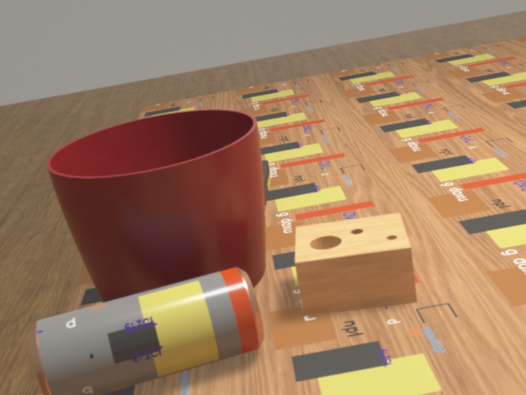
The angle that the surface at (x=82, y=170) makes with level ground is 86 degrees.
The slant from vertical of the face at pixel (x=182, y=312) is 45 degrees.
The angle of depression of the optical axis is 20 degrees.
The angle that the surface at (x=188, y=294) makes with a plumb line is 69 degrees.
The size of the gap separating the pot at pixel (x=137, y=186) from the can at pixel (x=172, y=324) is 3 cm.
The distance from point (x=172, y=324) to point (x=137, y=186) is 10 cm.
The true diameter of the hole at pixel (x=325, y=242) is 2 cm.
